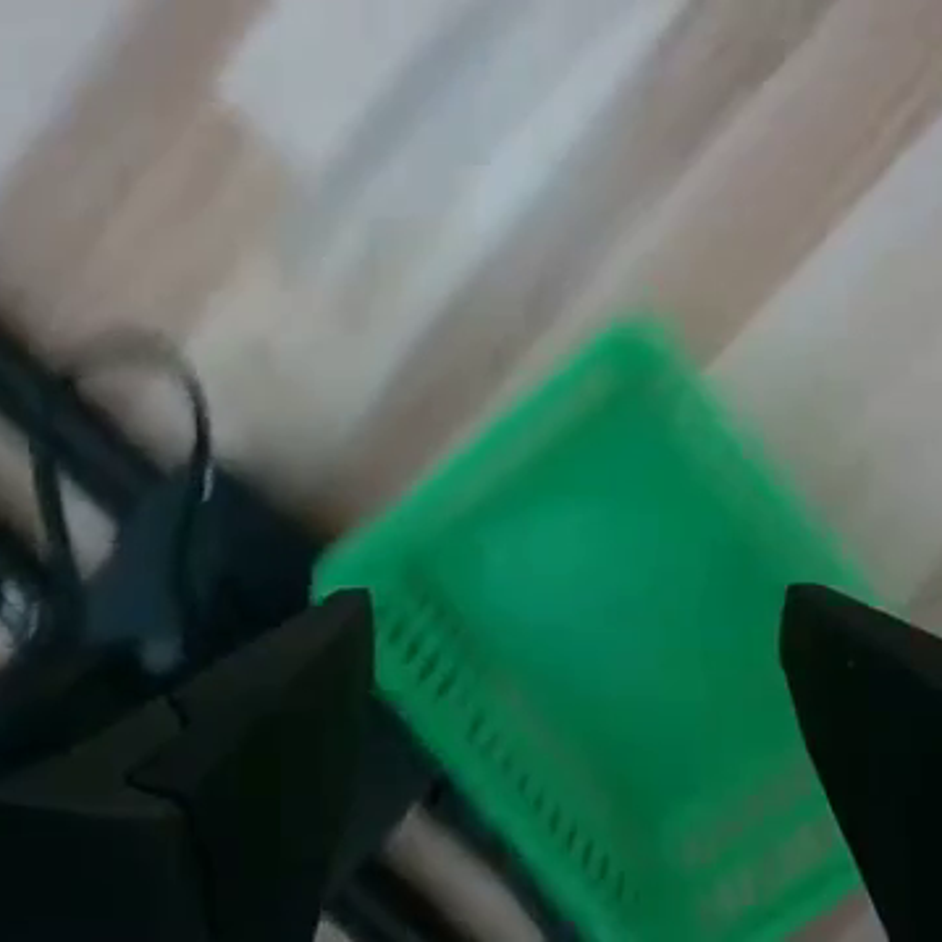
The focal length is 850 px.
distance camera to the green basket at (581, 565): 10.8 inches
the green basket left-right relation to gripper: Right
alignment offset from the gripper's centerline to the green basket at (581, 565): 0.6 inches to the right; 2.5 inches down
